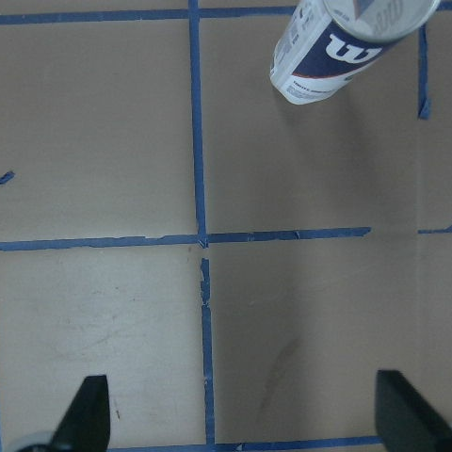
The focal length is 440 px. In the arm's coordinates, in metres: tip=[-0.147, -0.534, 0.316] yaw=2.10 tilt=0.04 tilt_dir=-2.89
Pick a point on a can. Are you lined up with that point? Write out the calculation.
Can: at (330, 56)
Where the gripper would land: (213, 261)
Error right in the image ~ 0.081 m
Error up in the image ~ 0.170 m
Image right, in the arm's axes = (cos(yaw), sin(yaw)) = (cos(2.10), sin(2.10)) = (-0.505, 0.863)
Image up, in the arm's axes = (-sin(yaw), cos(yaw)) = (-0.863, -0.505)
Move = error right * image right + error up * image up = 0.081 * (-0.505, 0.863) + 0.170 * (-0.863, -0.505) = (-0.188, -0.016) m
Target = tip + move = (-0.147, -0.534) + (-0.188, -0.016) = (-0.335, -0.550) m
Distance to move = sqrt((-0.188)**2 + (-0.016)**2) = 0.189 m
Lined up (within 0.02 m)? 0.189 >= 0.02, so no
